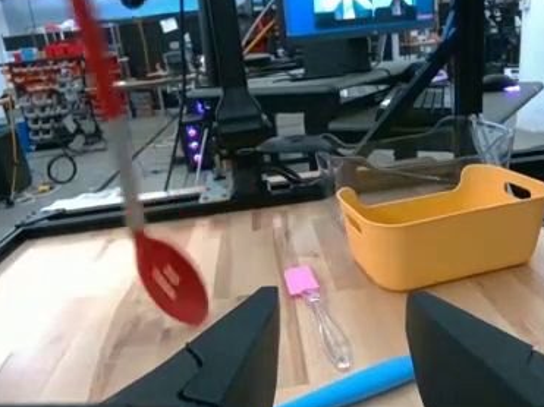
Seen from the camera, pixel (401, 18) lies at a depth of 1.050 meters.
Out of pixel (313, 346) and pixel (423, 368), closest to the camera is pixel (423, 368).
In camera coordinates, pixel (462, 319) has a depth of 0.084 meters.
